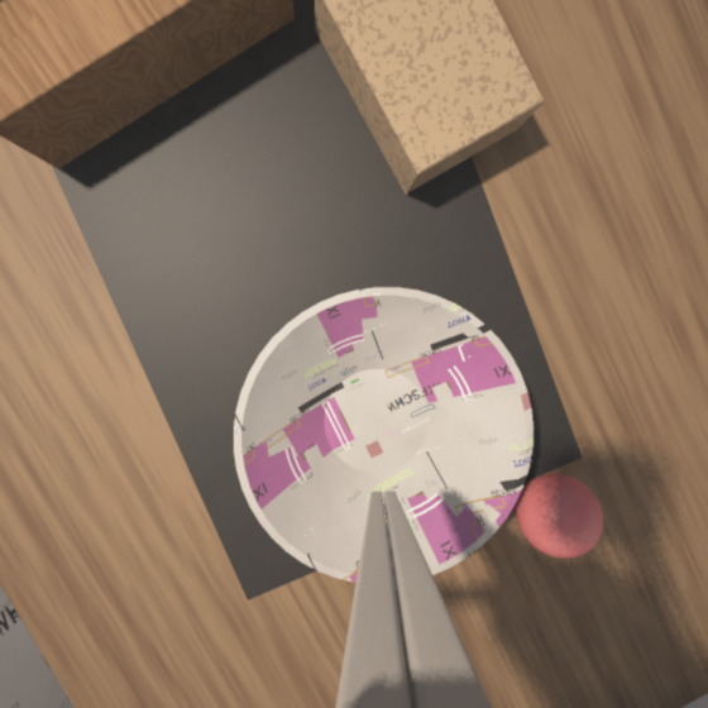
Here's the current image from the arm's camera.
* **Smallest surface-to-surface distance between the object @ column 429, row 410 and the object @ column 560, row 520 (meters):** 0.020m
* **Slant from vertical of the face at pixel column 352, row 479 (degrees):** 45°
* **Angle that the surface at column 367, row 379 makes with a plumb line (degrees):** 90°
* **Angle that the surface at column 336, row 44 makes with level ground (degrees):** 90°
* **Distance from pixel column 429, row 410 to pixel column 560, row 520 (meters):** 0.085m
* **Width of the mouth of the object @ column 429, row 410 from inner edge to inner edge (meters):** 0.136m
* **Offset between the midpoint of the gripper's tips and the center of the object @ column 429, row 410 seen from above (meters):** 0.011m
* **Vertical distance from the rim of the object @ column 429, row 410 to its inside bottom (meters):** 0.040m
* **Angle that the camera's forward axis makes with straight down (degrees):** 5°
